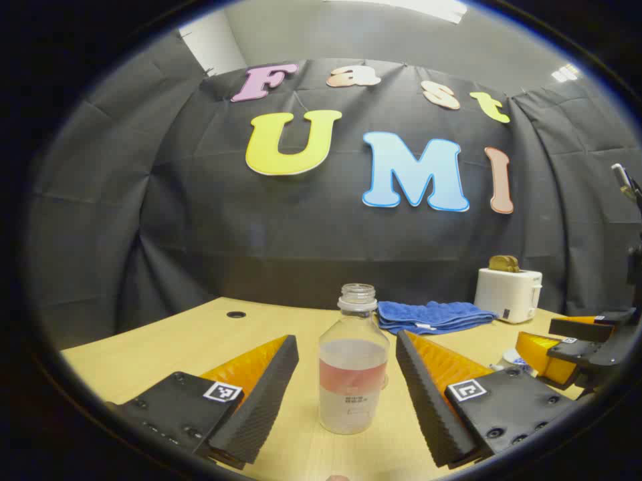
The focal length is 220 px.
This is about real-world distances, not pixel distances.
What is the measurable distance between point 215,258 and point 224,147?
48.4cm

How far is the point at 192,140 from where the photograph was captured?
28.68 inches

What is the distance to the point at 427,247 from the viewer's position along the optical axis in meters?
0.628

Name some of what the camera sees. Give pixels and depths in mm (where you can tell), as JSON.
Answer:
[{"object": "wooden table", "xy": [180, 344], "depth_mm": 330}, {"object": "uncapped clear water bottle", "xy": [353, 365]}, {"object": "dark stand", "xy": [639, 260]}]

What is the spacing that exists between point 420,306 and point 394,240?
251mm

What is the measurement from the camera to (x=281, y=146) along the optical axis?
0.688 m

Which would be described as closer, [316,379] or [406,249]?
[316,379]

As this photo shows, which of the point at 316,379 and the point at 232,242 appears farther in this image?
the point at 232,242

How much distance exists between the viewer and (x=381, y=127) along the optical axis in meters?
0.662

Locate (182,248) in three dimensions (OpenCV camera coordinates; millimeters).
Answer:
(-540, 30, 702)

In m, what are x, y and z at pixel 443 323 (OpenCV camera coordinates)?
(0.309, 0.243, 0.446)

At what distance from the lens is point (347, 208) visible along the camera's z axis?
25.86 inches

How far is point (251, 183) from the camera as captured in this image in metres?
0.689

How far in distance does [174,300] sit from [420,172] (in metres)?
1.088

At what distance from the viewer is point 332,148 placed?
2.205 ft

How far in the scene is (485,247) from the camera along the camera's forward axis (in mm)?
609

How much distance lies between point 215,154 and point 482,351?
42.50 inches
